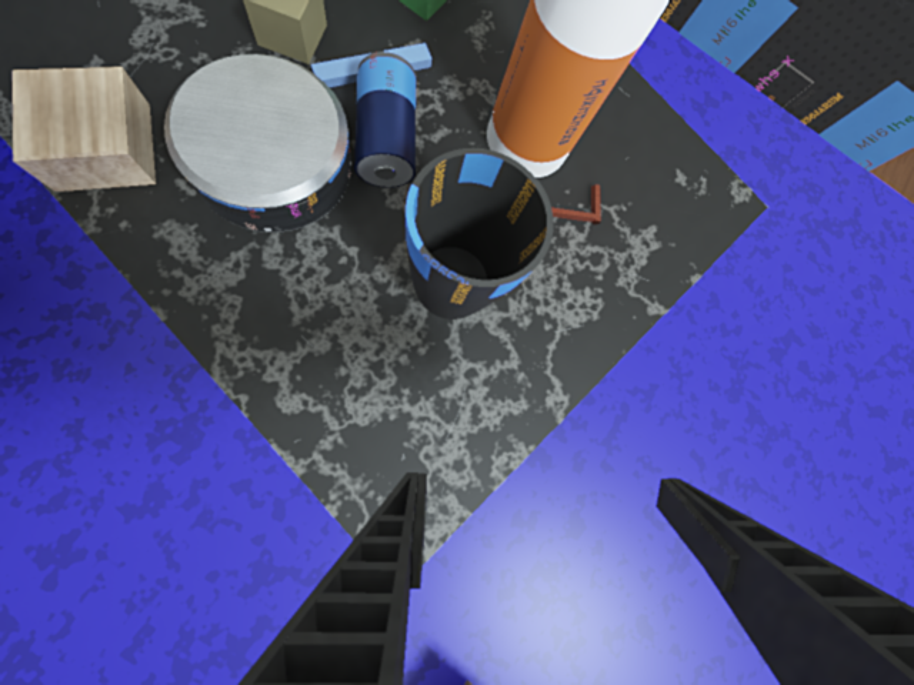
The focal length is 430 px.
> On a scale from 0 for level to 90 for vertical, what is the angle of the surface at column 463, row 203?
Roughly 85 degrees.
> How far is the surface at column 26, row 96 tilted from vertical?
Roughly 90 degrees.
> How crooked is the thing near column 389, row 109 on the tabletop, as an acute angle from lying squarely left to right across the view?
Roughly 89 degrees.
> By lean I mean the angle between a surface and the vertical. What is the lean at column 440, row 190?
Roughly 4 degrees.
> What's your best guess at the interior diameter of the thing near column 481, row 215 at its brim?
Roughly 5.4 cm.
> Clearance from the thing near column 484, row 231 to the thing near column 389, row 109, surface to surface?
Roughly 3.6 cm.
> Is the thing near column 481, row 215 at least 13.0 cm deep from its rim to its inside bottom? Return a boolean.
False
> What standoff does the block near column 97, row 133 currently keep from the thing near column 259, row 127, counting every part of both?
Roughly 1.8 cm.
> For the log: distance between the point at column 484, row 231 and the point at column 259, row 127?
Roughly 12.1 cm.
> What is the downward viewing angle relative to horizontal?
Roughly 75 degrees.
